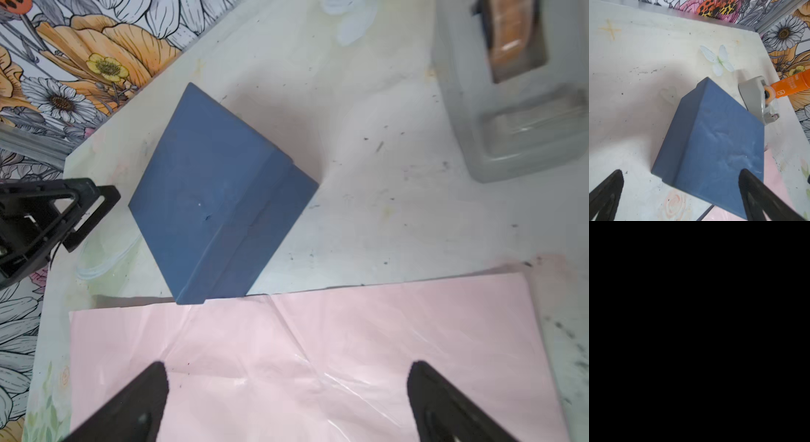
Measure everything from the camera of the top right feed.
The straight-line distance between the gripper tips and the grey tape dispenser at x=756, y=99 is 0.292 meters.
